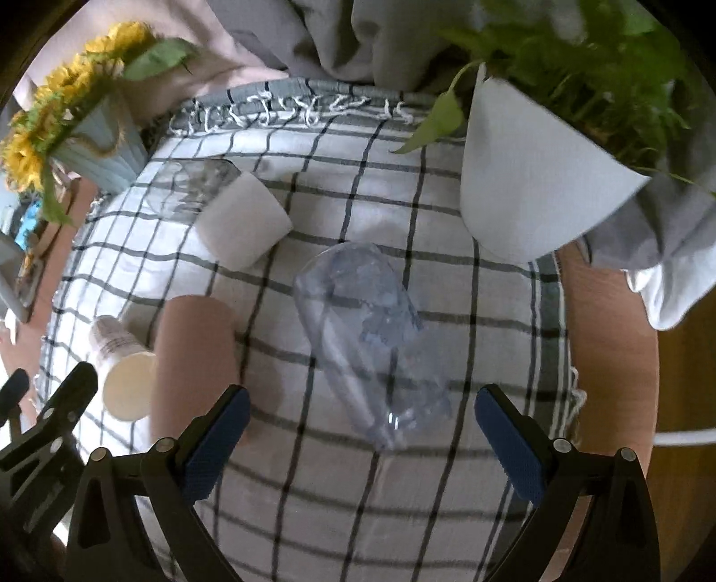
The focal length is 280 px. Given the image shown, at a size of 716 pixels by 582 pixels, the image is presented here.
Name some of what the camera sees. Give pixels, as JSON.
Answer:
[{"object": "clear bluish plastic cup", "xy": [363, 340]}]

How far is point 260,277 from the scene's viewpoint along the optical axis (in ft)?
0.76

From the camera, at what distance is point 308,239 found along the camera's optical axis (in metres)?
0.24

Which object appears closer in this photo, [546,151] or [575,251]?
[546,151]

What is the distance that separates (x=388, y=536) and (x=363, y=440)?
0.09 m

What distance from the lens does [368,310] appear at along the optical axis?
16.1cm

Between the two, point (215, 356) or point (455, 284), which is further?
point (455, 284)

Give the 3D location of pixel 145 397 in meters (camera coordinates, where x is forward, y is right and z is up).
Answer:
(0.178, -0.191, -0.079)

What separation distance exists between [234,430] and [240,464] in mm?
133

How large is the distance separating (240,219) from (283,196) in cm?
8.6

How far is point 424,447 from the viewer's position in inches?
7.25

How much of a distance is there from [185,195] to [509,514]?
41.2 centimetres

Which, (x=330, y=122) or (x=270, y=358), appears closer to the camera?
(x=270, y=358)

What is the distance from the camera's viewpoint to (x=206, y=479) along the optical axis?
65 millimetres

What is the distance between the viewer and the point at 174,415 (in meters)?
0.13

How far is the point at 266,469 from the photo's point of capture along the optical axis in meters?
0.18

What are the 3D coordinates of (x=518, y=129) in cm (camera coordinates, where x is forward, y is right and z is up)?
(10.9, 8.5, 9.7)

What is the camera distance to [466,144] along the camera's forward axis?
18.2cm
